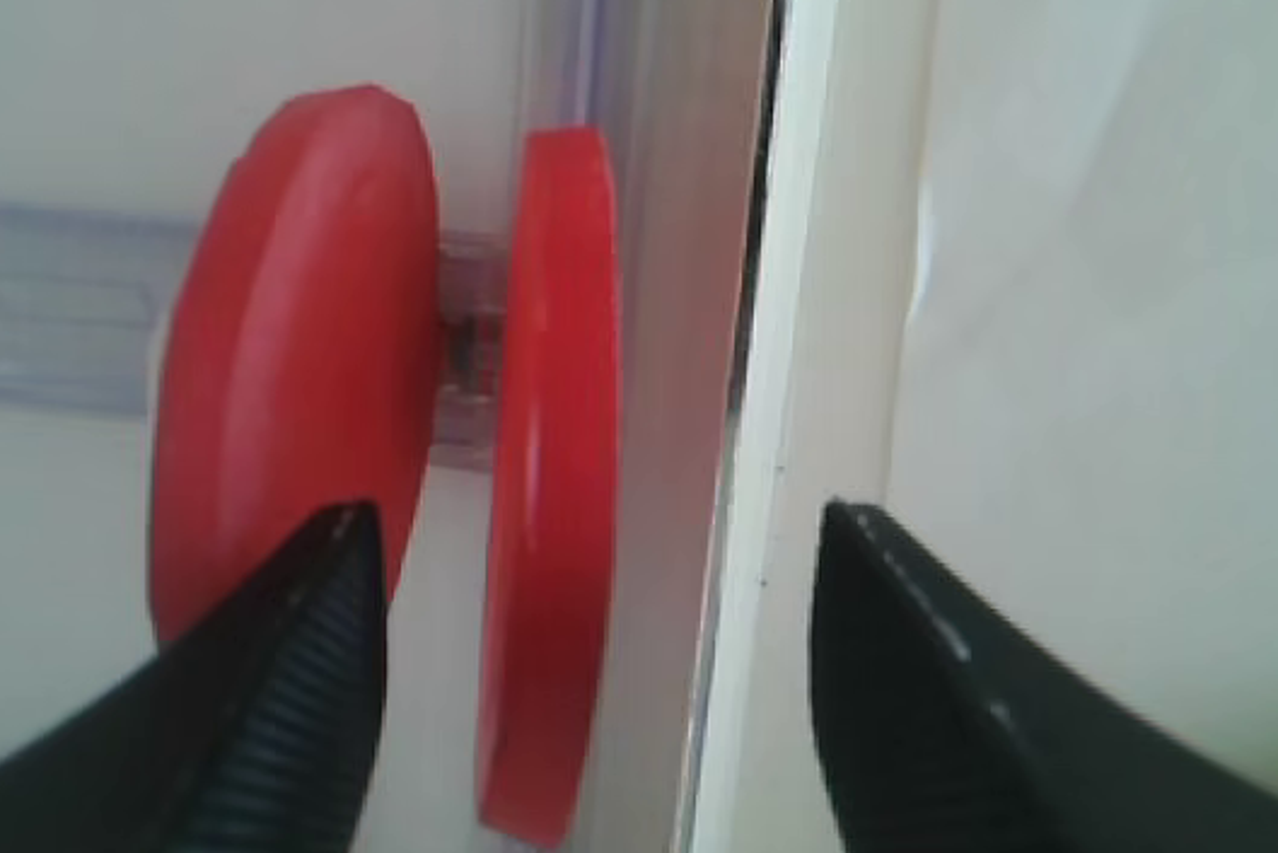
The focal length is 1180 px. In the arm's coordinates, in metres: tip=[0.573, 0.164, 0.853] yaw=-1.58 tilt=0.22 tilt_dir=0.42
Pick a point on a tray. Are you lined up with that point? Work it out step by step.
Tray: pixel (658, 356)
Going straight down, the gripper lands at: (597, 551)
Gap right in the image ≈ 0.005 m
Gap up in the image ≈ 0.004 m
Image right, in the arm's axes = (cos(yaw), sin(yaw)) = (cos(-1.58), sin(-1.58)) = (-0.009, -1.000)
Image up, in the arm's axes = (-sin(yaw), cos(yaw)) = (1.000, -0.009)
Move = gap right × image right + gap up × image up = 0.005 × (-0.009, -1.000) + 0.004 × (1.000, -0.009) = (0.004, -0.005) m
Target = tip + move = (0.573, 0.164) + (0.004, -0.005) = (0.577, 0.159) m
Distance to move = √(0.004² + (-0.005)²) = 0.006 m
Lined up (within 0.02 m)? 0.006 < 0.02, so yes
